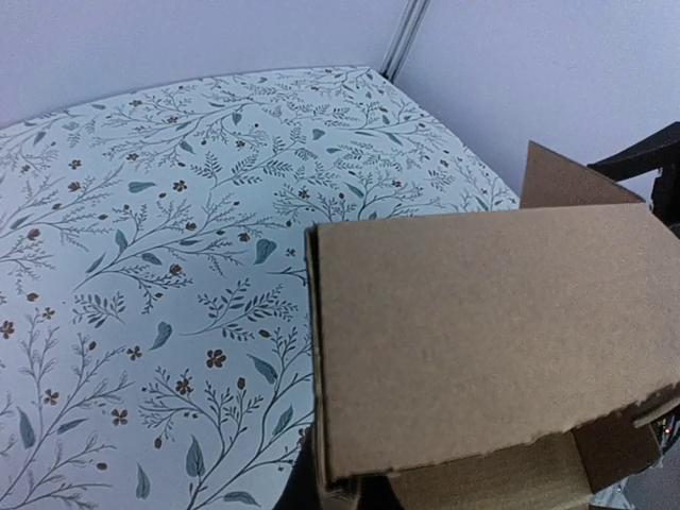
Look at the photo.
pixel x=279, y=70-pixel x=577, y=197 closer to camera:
Pixel x=577, y=197
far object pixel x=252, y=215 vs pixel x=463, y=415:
Pixel x=252, y=215
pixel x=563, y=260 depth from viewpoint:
2.8 inches
